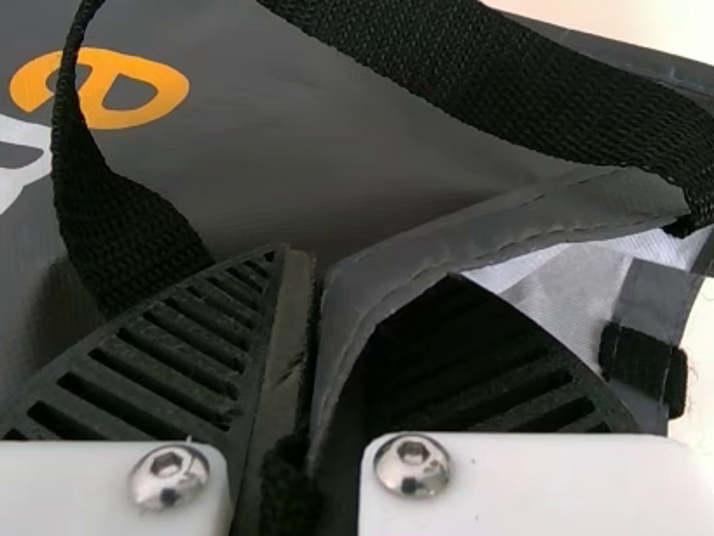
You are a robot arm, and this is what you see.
Input: Is the spot at (x=697, y=23) farther from the camera than the spot at (x=171, y=395), or is it the other way around? Format: JSON
Output: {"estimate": "spot at (x=697, y=23)"}
Input: how far away is the spot at (x=119, y=503) from the camera in this shot
[cm] Format: JSON
Output: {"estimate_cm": 7.3}
Input: How far is the spot at (x=157, y=432) from where the picture was taken (cm)? Format: JSON
Output: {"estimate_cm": 8.8}
